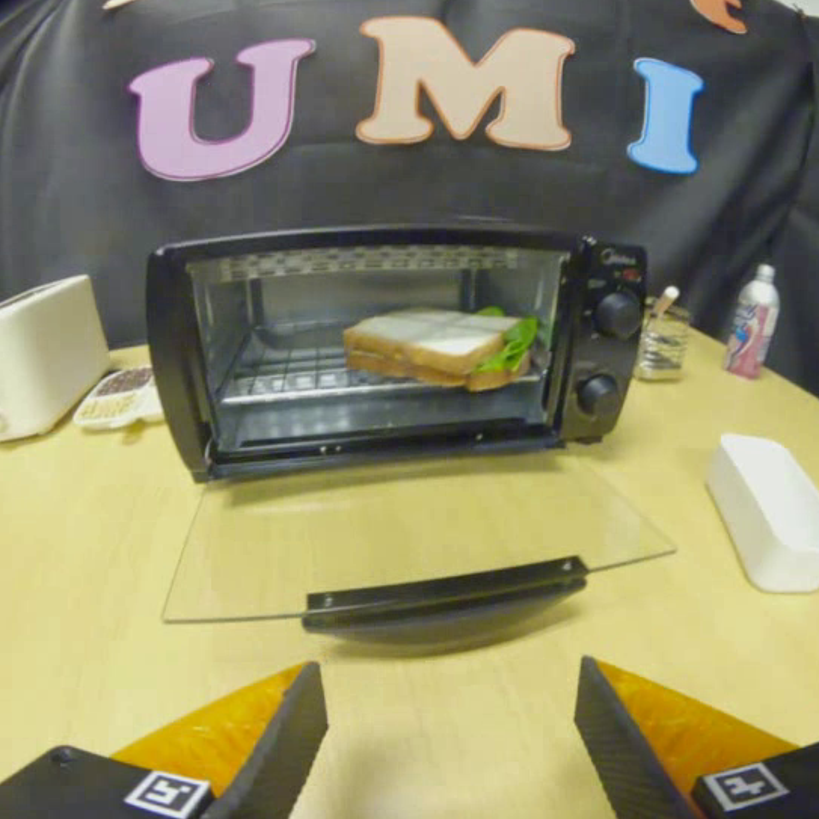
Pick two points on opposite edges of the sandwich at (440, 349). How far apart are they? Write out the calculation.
True size ≈ 14.3 cm
Opposite edges: (344, 349), (531, 349)
Size in the image = 531 - 344 = 187 px
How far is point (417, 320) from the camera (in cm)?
37.3
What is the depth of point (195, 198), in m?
0.568
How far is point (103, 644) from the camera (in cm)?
22.0
